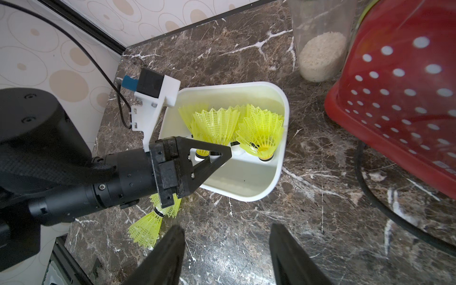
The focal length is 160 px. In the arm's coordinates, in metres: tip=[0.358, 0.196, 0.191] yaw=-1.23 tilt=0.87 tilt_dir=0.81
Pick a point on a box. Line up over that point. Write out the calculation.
Box: pixel (271, 187)
Spot straight below the gripper: (283, 208)
Gap right in the image ≈ -0.001 m
Gap up in the image ≈ 0.028 m
Image right, in the arm's axes = (cos(yaw), sin(yaw)) = (cos(-1.23), sin(-1.23)) = (0.334, -0.942)
Image up, in the arm's axes = (-sin(yaw), cos(yaw)) = (0.942, 0.334)
Move = gap right · image right + gap up · image up = -0.001 · (0.334, -0.942) + 0.028 · (0.942, 0.334) = (0.026, 0.010) m
Goal = tip + move = (0.358, 0.196) + (0.026, 0.010) = (0.384, 0.206) m
Length of the move = √(0.026² + 0.010²) = 0.028 m
Already lined up (within 0.02 m)? 0.028 ≥ 0.02, so no
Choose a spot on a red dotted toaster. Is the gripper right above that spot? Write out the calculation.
Red dotted toaster: pixel (407, 98)
Spot straight below the gripper: (283, 208)
Gap right in the image ≈ 0.114 m
Gap up in the image ≈ 0.083 m
Image right, in the arm's axes = (cos(yaw), sin(yaw)) = (cos(-1.23), sin(-1.23)) = (0.334, -0.942)
Image up, in the arm's axes = (-sin(yaw), cos(yaw)) = (0.942, 0.334)
Move = gap right · image right + gap up · image up = 0.114 · (0.334, -0.942) + 0.083 · (0.942, 0.334) = (0.116, -0.080) m
Goal = tip + move = (0.358, 0.196) + (0.116, -0.080) = (0.474, 0.116) m
Length of the move = √(0.116² + (-0.080)²) = 0.141 m
Lined up (within 0.02 m)? 0.141 ≥ 0.02, so no
